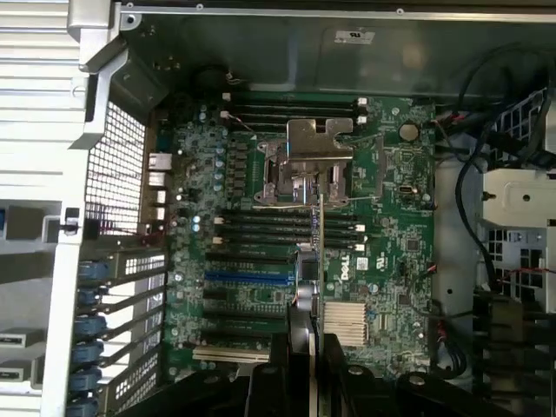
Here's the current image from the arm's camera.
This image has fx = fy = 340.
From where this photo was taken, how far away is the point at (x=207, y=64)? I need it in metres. Around 0.338 metres.
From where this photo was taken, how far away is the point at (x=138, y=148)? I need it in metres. Around 0.333 metres.
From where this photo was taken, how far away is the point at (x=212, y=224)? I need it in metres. Around 0.375 metres.
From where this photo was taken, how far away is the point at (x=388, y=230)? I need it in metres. Around 0.368 metres.
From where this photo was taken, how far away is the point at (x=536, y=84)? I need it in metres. Around 0.322 metres.
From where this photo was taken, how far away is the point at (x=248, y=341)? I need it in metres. Around 0.364 metres.
